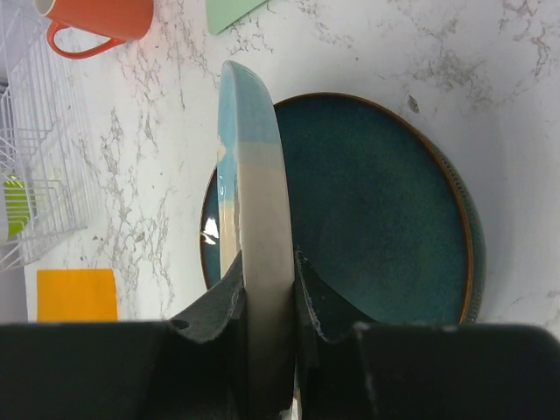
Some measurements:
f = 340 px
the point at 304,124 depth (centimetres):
21.7
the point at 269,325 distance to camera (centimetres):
9.9
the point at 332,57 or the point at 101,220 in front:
point at 332,57
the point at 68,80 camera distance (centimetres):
55.8
